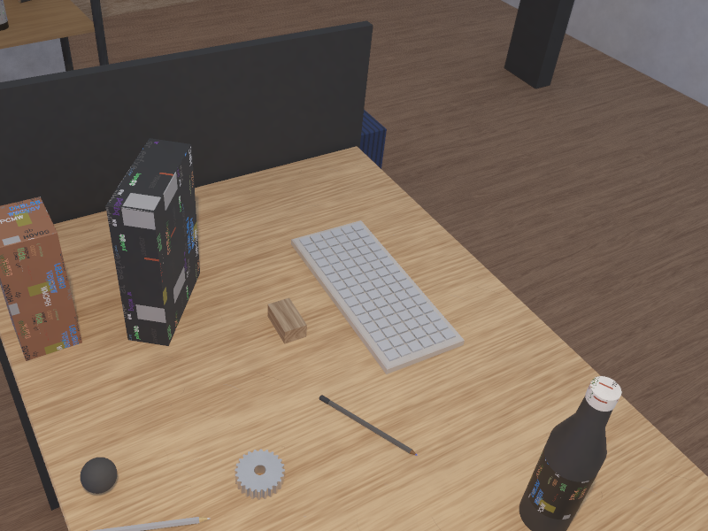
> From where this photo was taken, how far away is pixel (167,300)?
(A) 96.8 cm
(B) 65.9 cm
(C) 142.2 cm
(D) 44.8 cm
(A)
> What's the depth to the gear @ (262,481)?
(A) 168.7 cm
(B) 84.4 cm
(B)
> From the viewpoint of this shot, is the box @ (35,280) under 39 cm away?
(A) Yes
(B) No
(B)
